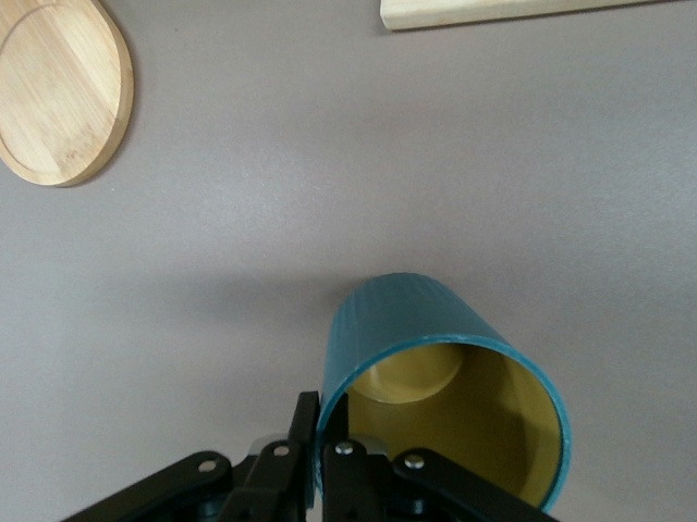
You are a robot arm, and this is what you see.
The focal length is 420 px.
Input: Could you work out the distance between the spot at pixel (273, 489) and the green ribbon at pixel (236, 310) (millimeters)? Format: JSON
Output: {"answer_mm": null}
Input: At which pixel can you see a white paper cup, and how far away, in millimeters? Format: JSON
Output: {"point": null, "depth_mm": null}
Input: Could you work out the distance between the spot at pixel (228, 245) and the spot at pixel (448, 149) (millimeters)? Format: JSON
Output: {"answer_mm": 151}
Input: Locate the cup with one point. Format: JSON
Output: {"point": [437, 369]}
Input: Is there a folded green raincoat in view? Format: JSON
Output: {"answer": false}
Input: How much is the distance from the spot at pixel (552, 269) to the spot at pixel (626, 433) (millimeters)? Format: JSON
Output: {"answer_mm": 89}
